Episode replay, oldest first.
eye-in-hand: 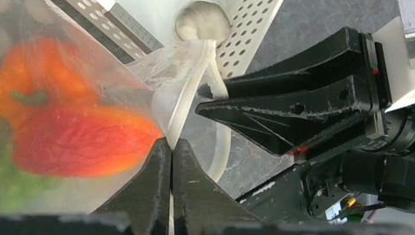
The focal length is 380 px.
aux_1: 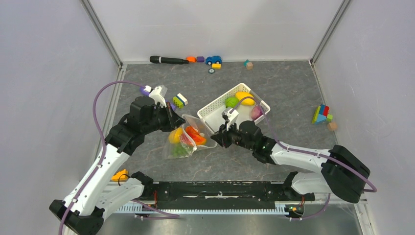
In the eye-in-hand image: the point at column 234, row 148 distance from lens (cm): 49
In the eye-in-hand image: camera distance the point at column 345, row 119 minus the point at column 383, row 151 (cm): -4
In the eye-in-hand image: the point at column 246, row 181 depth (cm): 50
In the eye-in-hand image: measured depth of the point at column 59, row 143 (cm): 25
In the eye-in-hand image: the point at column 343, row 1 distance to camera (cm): 63
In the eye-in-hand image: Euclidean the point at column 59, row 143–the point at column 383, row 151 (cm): 23
